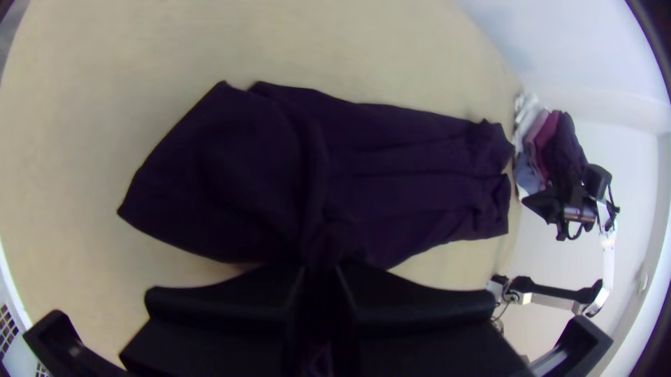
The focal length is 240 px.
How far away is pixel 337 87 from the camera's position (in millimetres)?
203

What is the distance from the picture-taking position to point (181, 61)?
0.134m

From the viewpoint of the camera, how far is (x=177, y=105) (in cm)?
14.0

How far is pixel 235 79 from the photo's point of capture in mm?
158

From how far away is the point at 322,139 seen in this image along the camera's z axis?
18.6 cm

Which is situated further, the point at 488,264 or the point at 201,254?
the point at 488,264

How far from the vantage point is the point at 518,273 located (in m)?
0.954

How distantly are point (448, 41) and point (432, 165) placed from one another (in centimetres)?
22.4

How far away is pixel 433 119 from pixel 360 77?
117 mm

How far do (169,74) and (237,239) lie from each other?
127 millimetres

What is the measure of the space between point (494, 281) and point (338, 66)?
724 millimetres

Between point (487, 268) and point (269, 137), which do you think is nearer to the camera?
point (269, 137)

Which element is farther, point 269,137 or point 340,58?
point 340,58

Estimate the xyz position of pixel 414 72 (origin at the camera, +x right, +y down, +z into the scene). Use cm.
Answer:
(11.8, -14.9, 25.3)

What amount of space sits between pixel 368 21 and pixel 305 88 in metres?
0.123

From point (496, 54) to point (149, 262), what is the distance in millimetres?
770

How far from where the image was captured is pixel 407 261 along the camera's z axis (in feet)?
0.930

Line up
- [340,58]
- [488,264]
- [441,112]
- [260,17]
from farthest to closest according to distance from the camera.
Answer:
[488,264] > [441,112] > [340,58] > [260,17]

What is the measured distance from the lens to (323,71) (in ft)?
0.634

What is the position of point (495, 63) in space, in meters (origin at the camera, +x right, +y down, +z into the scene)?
(0.435, -0.319, 0.410)

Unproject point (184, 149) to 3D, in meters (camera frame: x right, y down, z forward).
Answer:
(-0.086, -0.029, 0.137)

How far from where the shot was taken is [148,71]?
0.405 feet

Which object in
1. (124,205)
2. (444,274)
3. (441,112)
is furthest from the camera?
(444,274)
